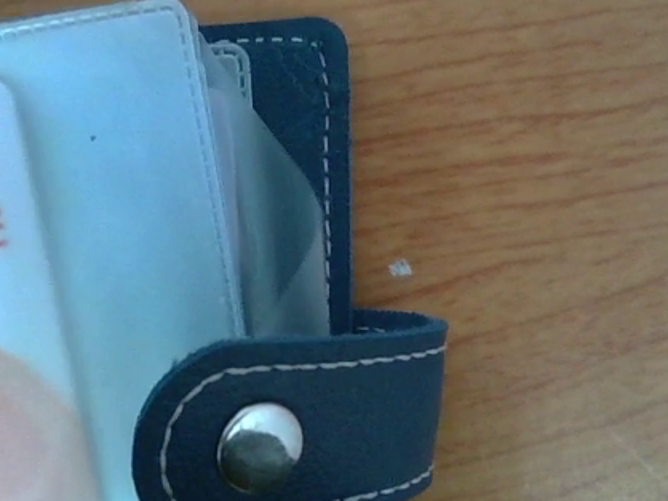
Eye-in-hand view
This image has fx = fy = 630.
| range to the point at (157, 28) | 0.08 metres. |
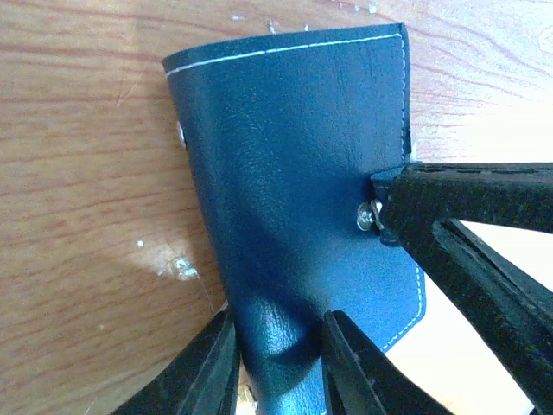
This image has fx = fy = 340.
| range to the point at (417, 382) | 0.17 metres. |
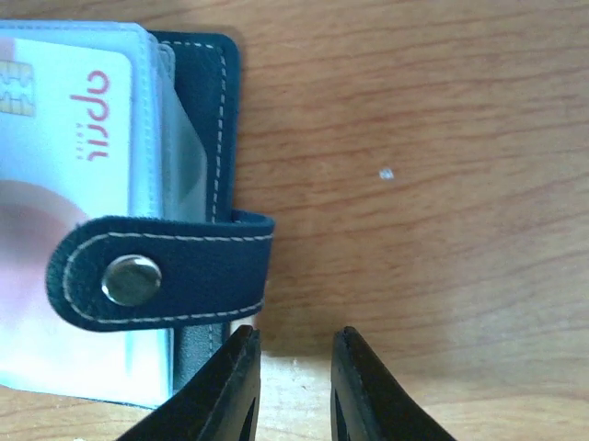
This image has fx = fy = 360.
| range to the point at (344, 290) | 0.09 metres. |
